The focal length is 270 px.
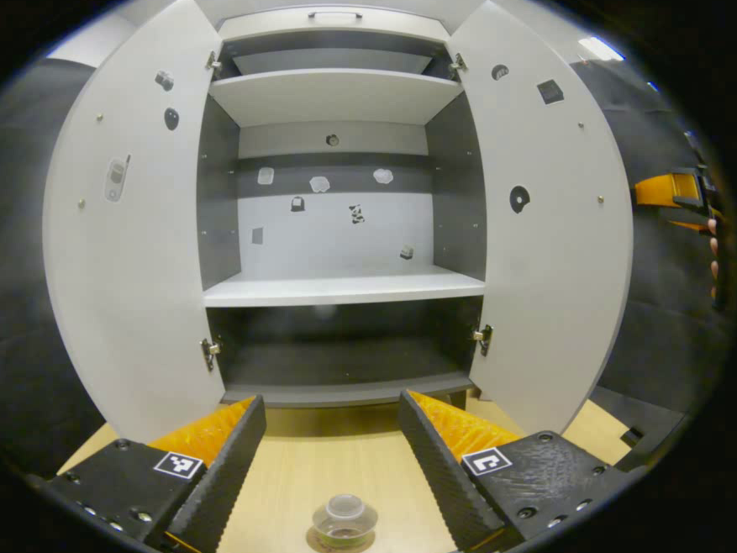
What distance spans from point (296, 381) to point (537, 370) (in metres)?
0.39

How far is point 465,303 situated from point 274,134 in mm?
610

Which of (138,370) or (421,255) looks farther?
(421,255)

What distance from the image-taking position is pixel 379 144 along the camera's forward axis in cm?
59.6

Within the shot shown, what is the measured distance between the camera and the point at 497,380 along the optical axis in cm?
35.2

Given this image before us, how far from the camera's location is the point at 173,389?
23.2 cm

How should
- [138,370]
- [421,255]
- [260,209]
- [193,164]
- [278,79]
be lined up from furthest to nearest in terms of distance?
[421,255]
[260,209]
[278,79]
[193,164]
[138,370]

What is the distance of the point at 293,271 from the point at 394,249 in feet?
0.84

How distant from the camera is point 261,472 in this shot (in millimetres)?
316

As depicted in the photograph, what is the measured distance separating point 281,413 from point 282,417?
0.52 inches

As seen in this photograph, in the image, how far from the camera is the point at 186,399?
254 millimetres

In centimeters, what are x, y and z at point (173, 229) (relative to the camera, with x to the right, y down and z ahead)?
(-24.1, -6.9, 26.7)

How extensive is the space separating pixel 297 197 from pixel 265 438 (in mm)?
603

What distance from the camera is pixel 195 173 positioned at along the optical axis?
0.32 metres

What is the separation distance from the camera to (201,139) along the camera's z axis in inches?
12.76

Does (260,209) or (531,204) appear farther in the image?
(260,209)

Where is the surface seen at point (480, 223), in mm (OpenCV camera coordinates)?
(197, -103, 434)

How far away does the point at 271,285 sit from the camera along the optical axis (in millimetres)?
434

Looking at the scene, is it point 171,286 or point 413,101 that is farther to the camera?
point 413,101

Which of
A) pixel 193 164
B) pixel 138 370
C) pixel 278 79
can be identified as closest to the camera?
pixel 138 370

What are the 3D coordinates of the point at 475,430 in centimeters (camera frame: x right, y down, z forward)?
(5.0, 7.5, 9.3)

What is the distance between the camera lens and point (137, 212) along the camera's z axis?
187 mm

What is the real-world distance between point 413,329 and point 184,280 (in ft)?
1.70
